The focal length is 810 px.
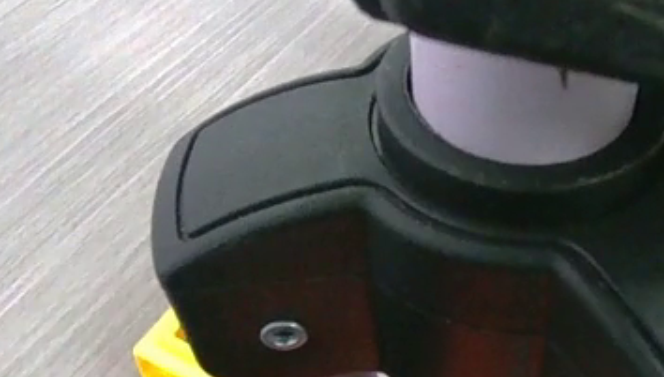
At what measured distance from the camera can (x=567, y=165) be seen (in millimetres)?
65

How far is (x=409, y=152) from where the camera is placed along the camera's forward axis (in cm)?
6.9

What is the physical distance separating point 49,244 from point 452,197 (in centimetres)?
42.2

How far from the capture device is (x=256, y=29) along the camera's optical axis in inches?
22.94

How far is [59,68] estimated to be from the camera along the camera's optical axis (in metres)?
0.55

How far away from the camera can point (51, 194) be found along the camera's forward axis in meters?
0.48

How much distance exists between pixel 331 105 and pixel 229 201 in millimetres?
14

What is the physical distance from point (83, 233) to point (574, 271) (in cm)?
42.8

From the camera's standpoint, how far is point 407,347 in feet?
0.26

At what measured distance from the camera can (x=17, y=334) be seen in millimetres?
424

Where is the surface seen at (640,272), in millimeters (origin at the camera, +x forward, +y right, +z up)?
(63, 25, -7)

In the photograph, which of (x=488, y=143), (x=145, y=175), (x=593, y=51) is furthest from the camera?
(x=145, y=175)

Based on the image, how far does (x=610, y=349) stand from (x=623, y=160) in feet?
0.05

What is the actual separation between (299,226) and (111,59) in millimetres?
506

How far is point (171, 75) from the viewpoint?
1.796 feet

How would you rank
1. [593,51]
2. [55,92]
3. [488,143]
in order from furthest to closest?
[55,92]
[488,143]
[593,51]

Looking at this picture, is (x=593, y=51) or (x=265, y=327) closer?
(x=593, y=51)

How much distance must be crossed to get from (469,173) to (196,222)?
0.088 feet

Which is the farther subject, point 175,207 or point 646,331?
point 175,207

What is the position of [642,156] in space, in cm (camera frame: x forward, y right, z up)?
(6.5, 2.6, 0.3)

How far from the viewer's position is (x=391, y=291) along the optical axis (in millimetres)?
76

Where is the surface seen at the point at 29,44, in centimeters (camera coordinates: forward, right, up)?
(56.2, -18.6, 9.0)

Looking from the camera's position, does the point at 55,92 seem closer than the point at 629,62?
No
